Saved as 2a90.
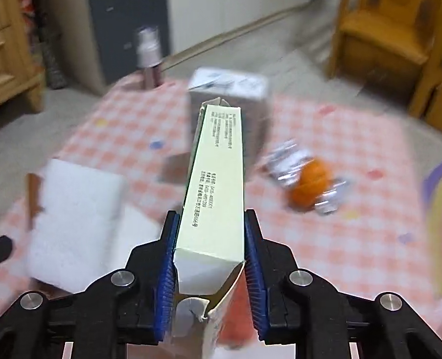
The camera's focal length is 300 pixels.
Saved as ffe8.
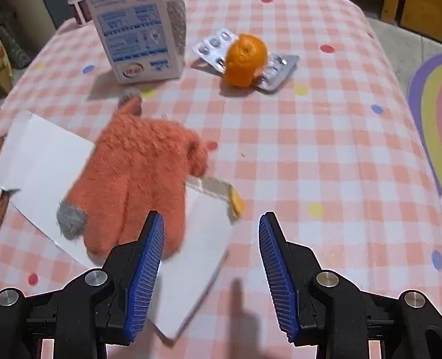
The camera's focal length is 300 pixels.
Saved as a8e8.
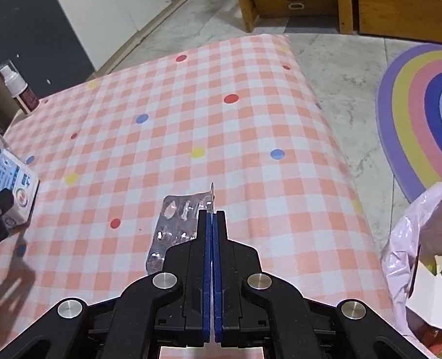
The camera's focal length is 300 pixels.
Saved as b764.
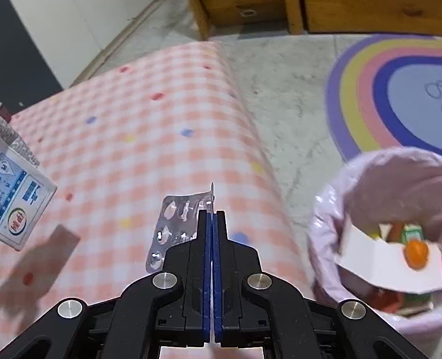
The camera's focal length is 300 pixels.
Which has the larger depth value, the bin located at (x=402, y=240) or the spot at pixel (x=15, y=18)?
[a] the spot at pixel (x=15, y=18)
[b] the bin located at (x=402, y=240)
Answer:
a
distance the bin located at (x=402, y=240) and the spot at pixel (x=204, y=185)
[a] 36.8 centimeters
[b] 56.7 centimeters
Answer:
a
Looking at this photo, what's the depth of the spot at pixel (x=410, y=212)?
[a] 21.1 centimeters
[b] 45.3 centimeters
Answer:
b
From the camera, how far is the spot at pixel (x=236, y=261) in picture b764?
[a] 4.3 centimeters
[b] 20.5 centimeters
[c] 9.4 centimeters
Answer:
c
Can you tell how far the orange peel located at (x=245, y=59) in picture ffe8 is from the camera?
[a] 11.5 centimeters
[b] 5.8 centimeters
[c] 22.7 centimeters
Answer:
c
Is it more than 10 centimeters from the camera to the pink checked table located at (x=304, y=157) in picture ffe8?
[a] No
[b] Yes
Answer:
b
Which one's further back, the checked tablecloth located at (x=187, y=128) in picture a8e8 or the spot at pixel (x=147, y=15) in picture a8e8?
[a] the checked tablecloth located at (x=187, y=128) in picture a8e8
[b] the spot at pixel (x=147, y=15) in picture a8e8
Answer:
b
